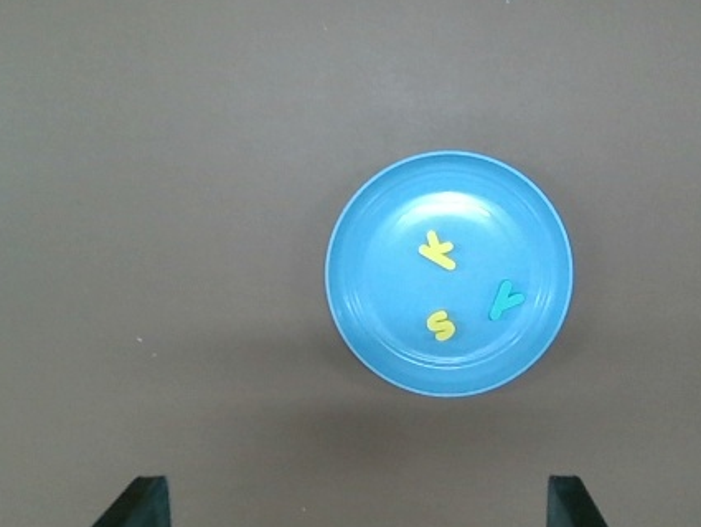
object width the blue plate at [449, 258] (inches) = 7.8
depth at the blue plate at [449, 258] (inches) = 20.8
